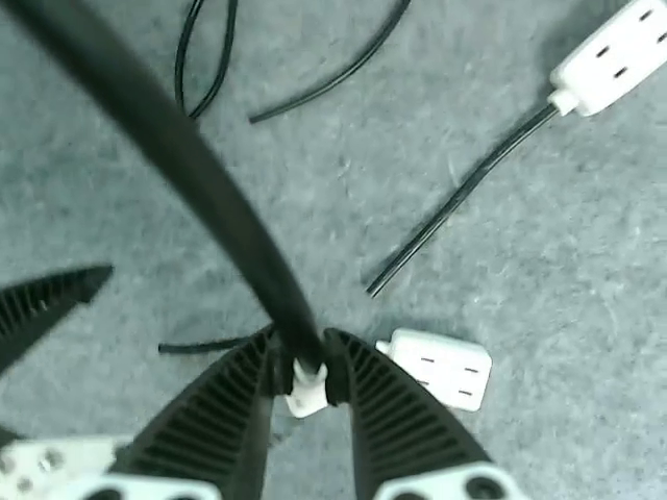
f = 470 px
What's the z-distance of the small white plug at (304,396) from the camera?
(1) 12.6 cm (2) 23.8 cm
(1) 12.6 cm
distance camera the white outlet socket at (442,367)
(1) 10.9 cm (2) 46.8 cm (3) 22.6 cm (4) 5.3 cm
(3) 22.6 cm
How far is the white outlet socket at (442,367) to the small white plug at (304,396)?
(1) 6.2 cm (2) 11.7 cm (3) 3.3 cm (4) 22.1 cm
(2) 11.7 cm
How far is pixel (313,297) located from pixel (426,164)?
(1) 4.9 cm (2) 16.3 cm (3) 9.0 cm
(3) 9.0 cm
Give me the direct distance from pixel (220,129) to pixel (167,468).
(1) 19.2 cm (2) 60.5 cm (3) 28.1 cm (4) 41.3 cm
(1) 19.2 cm
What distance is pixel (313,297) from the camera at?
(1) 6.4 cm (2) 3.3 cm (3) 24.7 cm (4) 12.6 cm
(3) 24.7 cm
